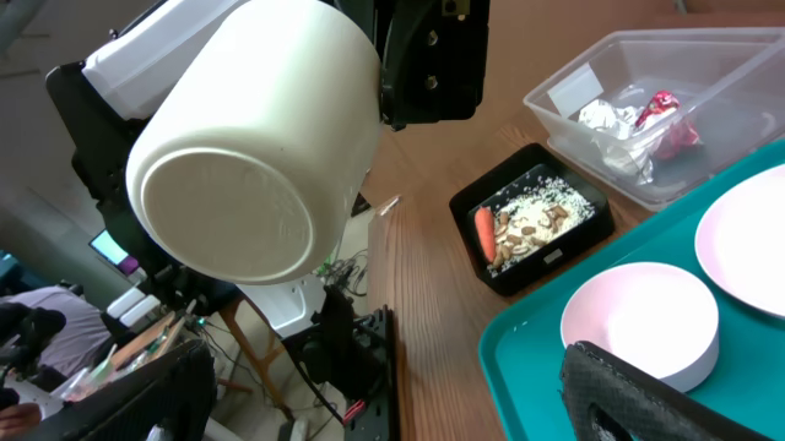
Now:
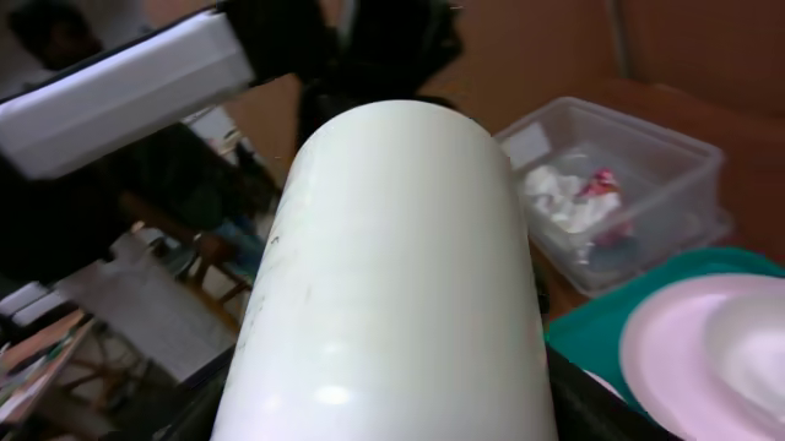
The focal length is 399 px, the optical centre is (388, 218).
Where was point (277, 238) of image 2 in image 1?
moved
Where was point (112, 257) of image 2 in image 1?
moved
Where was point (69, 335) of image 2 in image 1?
[163, 333]
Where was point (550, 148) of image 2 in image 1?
[603, 89]
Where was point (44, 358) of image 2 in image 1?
[145, 354]
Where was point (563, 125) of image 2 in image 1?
[615, 63]
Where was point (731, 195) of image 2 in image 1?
out of view
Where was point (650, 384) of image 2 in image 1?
[730, 271]
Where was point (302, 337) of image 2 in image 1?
moved
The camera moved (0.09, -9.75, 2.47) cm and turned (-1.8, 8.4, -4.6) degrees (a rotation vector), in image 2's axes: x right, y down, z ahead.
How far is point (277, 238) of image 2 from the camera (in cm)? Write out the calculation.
Match in image 1: it moved, so can't triangulate
Depth ~ 8.6 cm
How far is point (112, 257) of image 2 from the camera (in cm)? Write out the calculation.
Match in image 1: it moved, so can't triangulate
Depth ~ 33.4 cm
